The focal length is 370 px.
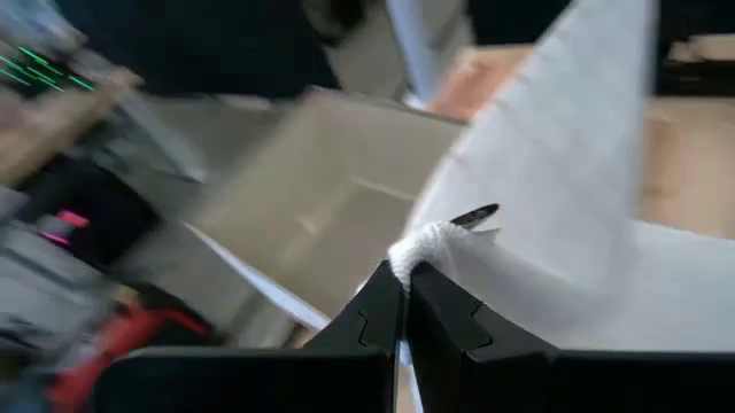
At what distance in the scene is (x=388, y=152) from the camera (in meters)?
0.611

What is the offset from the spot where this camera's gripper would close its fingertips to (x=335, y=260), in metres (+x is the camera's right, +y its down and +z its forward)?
(-0.069, 0.069, 0.531)

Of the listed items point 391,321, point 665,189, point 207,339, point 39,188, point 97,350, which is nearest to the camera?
point 391,321

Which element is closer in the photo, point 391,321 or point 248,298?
point 391,321

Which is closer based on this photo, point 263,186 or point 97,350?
point 263,186

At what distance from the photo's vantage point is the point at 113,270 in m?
2.380

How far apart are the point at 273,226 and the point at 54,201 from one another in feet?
7.496

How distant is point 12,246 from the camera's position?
7.171 ft

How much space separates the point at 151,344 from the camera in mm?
1432

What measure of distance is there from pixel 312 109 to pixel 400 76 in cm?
239.7

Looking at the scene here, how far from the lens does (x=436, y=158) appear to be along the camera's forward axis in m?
0.566

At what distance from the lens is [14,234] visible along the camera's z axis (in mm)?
2129

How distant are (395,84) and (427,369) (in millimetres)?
2870

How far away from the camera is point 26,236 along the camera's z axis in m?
2.156

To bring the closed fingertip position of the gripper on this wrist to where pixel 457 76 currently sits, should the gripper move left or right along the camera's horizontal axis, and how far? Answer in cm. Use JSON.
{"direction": "right", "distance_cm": 19.5}

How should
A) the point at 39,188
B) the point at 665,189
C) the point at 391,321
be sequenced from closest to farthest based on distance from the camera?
the point at 391,321 → the point at 665,189 → the point at 39,188

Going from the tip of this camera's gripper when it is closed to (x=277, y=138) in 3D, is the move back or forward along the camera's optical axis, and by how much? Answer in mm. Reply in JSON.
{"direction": "forward", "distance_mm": 460}

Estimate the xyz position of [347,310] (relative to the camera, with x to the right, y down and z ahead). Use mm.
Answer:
(-4, 19, 71)

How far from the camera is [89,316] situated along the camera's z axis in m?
2.164

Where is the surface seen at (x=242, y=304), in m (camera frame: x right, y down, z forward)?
(-0.629, 0.468, 1.829)

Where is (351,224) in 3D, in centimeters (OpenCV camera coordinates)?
(-3.4, 2.7, 68.2)

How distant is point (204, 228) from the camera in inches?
19.90

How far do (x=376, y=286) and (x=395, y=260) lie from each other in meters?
0.016

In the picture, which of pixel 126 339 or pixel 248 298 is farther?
pixel 248 298

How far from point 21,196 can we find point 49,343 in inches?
33.84

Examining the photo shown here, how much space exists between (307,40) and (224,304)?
173.7 cm

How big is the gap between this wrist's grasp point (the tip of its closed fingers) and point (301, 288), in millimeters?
540
